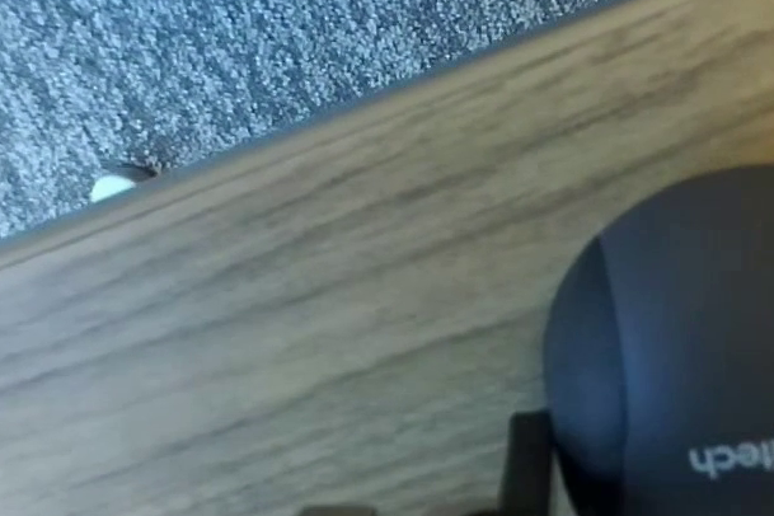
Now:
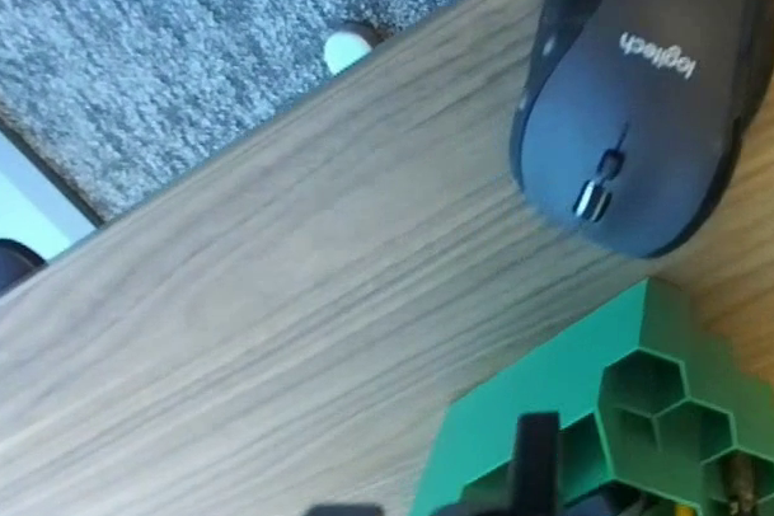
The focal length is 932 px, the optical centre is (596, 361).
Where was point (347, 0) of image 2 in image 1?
[129, 142]
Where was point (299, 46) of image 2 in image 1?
[65, 181]
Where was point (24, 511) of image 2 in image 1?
out of view
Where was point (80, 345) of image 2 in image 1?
out of view
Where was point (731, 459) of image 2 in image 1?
out of view
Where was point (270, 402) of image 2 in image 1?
out of view
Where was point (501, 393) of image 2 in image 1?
out of view
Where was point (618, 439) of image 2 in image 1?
out of view
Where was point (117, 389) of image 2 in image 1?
out of view
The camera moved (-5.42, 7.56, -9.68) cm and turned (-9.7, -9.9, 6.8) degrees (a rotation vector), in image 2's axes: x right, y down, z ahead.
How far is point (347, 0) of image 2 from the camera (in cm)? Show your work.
In image 1: (129, 142)
Lens distortion: small
Without the rotation = (129, 142) rotated by (9.7, 9.9, -6.8) degrees = (268, 37)
Shift in x = 268 − 347 = -79 px
Pixels from centre = 268 − 596 = -328 px
Depth = (focal length × move right − pixels from centre × move ahead) ÷ shift = (932 × (-5.42) − (-328) × (-9.68)) ÷ (-79) = (-5051.44 − 3175.04) ÷ (-79) = -8226.48 ÷ (-79) = 104.1 cm
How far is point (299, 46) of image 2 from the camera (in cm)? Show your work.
In image 1: (65, 181)
Lens distortion: small
Without the rotation = (65, 181) rotated by (9.7, 9.9, -6.8) degrees = (219, 86)
Shift in x = 219 − 299 = -80 px
Pixels from centre = 219 − 596 = -377 px
Depth = (focal length × move right − pixels from centre × move ahead) ÷ shift = (932 × (-5.42) − (-377) × (-9.68)) ÷ (-80) = (-5051.44 − 3649.36) ÷ (-80) = -8700.8 ÷ (-80) = 108.8 cm
